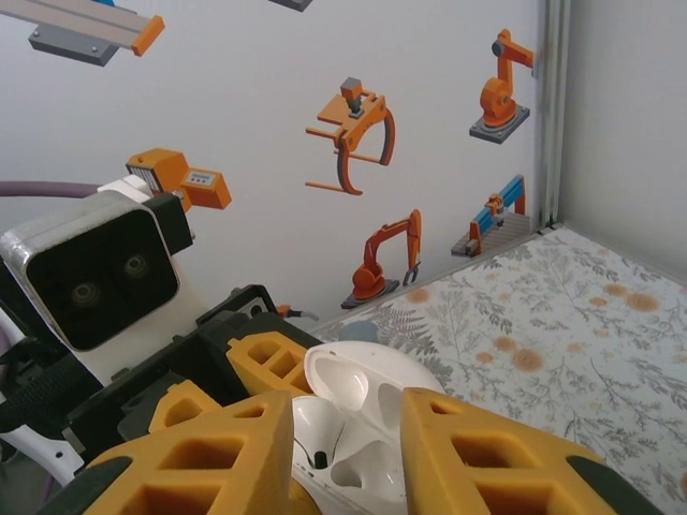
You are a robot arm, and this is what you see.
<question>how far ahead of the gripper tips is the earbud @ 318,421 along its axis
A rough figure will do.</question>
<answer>1 centimetre.</answer>
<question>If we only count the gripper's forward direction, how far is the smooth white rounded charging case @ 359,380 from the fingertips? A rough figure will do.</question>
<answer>2 centimetres.</answer>
